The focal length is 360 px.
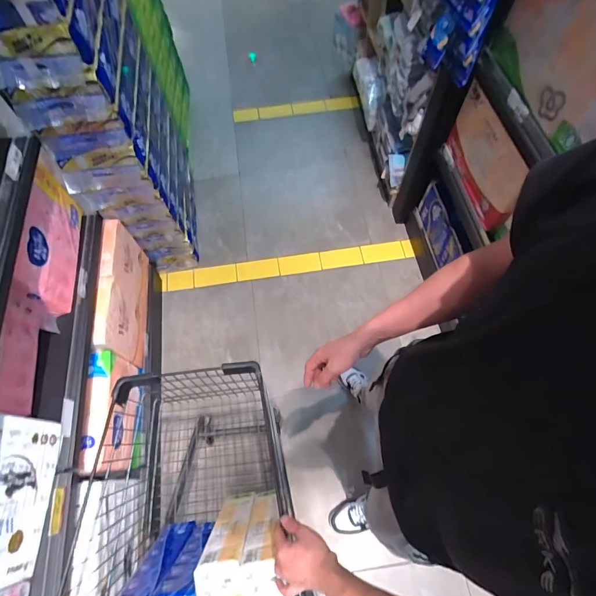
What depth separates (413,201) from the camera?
1.600 m

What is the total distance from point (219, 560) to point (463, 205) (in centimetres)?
138.7

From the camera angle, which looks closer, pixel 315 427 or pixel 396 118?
pixel 315 427

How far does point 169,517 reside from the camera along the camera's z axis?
0.930m

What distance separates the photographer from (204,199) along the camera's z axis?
1.952m

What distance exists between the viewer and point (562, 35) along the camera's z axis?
2.593 ft

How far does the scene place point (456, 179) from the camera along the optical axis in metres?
1.326

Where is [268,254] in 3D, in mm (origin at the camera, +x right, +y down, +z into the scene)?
(-146, -214, 1736)

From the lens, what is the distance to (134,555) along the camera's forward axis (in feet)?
2.684

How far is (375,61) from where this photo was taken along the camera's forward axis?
1791mm

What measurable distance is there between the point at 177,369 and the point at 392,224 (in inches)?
47.45

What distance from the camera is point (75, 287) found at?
1102mm

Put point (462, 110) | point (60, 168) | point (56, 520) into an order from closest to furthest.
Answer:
point (56, 520) → point (60, 168) → point (462, 110)

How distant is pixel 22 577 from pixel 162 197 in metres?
1.113

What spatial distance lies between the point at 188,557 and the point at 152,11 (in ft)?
6.193

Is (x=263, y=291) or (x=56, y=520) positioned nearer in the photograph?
(x=56, y=520)

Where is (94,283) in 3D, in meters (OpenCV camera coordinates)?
(-0.652, -0.048, 1.143)

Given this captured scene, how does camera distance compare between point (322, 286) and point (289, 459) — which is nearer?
point (289, 459)

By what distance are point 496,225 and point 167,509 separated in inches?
49.37

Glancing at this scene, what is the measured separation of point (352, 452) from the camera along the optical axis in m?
1.337

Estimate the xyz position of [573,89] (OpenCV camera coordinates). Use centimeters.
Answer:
(62.9, -47.6, 81.4)

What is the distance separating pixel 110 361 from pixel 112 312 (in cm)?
16.5

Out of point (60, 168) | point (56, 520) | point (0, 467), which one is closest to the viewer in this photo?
point (0, 467)
